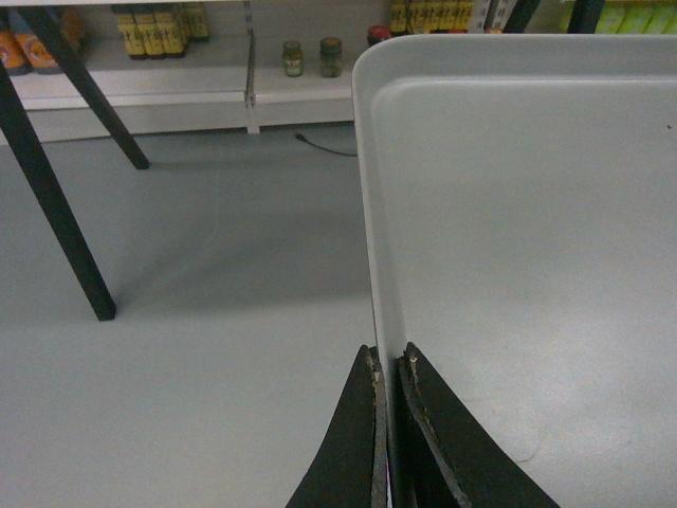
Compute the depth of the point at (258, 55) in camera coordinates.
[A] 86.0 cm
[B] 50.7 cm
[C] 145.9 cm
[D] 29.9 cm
[C]
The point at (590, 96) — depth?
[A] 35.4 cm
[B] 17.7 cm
[B]
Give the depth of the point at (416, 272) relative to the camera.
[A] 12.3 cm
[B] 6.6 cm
[A]
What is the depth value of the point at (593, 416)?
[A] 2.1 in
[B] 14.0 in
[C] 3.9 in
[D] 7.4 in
[C]
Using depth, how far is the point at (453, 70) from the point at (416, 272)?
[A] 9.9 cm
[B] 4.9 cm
[A]
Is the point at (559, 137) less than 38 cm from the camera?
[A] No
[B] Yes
[B]
